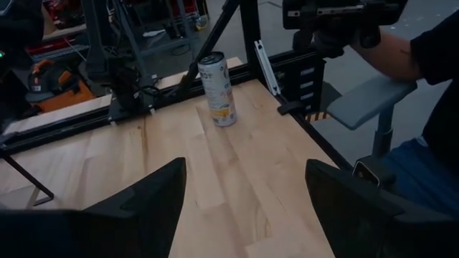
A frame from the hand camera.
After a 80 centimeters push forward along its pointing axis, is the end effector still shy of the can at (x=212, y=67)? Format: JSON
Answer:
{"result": false}
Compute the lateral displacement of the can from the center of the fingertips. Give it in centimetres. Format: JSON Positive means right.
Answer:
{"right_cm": -4.6}
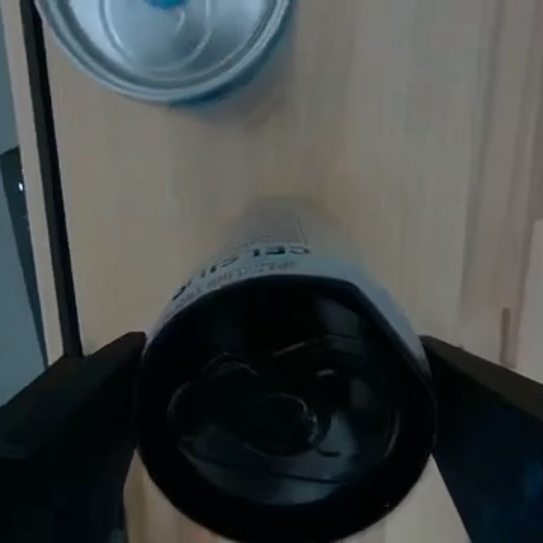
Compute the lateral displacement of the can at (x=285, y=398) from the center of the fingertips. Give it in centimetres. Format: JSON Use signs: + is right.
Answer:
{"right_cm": -0.3}
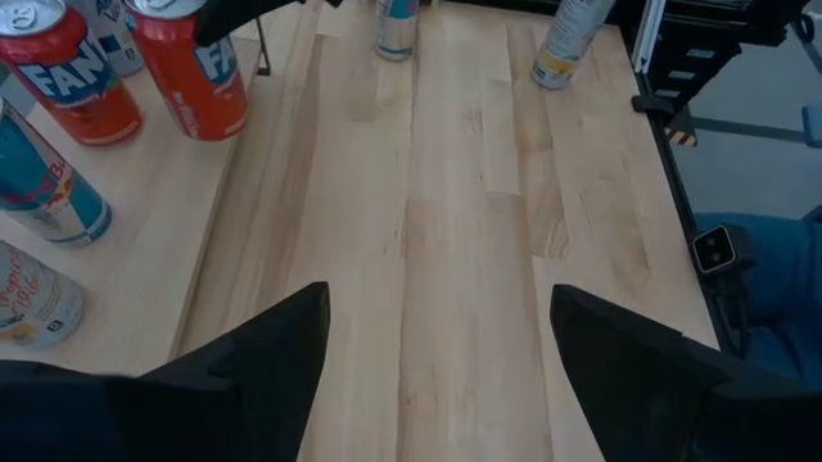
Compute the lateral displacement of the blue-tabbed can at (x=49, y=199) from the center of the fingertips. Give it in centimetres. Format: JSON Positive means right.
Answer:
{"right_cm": -27.4}
